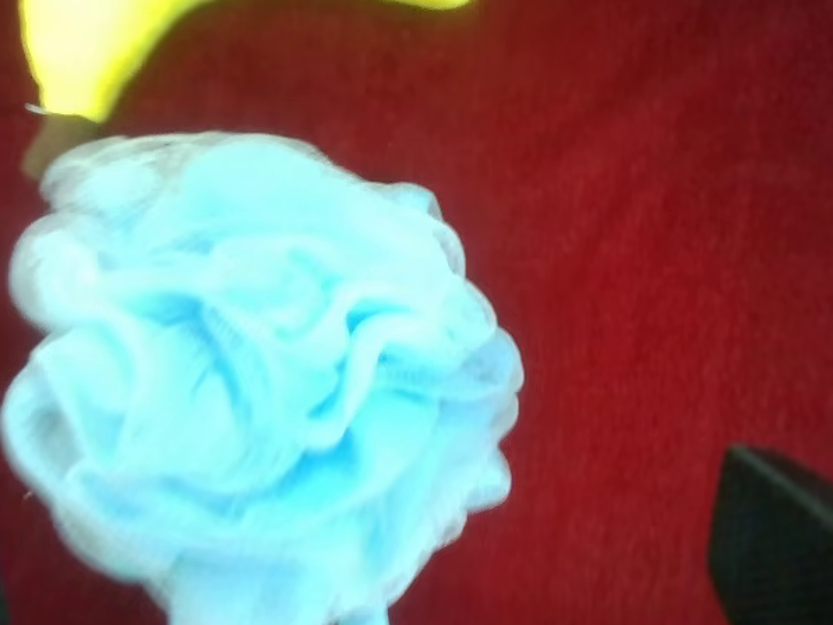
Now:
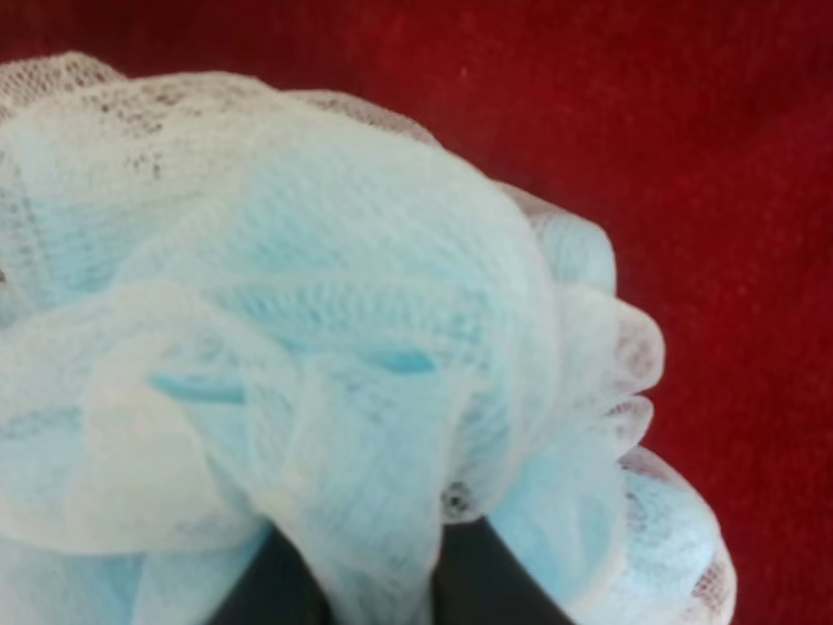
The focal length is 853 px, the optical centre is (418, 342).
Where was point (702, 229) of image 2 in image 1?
[538, 214]
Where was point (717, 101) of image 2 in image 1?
[537, 142]
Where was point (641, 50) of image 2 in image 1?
[490, 120]
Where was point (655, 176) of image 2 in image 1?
[506, 188]
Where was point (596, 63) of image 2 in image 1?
[465, 130]
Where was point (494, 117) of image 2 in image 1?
[410, 167]
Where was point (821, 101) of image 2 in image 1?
[596, 135]
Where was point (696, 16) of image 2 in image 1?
[519, 98]
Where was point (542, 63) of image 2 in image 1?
[434, 134]
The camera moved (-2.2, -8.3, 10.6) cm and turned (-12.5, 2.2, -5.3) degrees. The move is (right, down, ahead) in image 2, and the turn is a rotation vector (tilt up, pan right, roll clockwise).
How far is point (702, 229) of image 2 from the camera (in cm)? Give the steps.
Same point in image 1: (538, 214)
Lens distortion: small
Corrected for the turn = (538, 214) rotated by (12.5, -2.2, 5.3) degrees = (531, 27)
Parallax in y = 27 - 229 = -202 px
Pixels from centre = 27 - 342 = -315 px
Depth = (focal length × move down - pixels from centre × move ahead) / parallax = (853 × (-8.3) - (-315) × 10.6) / (-202) = (-7079.9 - (-3339)) / (-202) = -3740.9 / (-202) = 18.5 cm
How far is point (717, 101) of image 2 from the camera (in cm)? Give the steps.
Same point in image 1: (537, 142)
Lens distortion: small
Corrected for the turn = (537, 142) rotated by (12.5, -2.2, 5.3) degrees = (540, -55)
Parallax in x = 540 - 717 = -177 px
Pixels from centre = 540 - 418 = 122 px
Depth = (focal length × move right - pixels from centre × move ahead) / parallax = (853 × (-2.2) - 122 × 10.6) / (-177) = (-1876.6 - 1293.2) / (-177) = -3169.8 / (-177) = 17.9 cm
